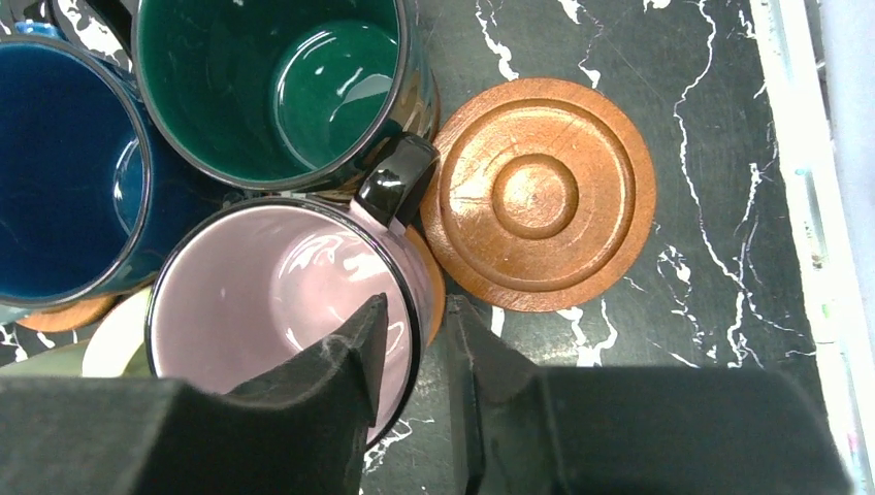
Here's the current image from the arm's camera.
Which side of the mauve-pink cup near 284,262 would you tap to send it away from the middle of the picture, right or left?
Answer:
right
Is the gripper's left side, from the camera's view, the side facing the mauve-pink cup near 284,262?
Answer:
yes
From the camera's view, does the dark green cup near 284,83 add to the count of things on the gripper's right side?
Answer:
no
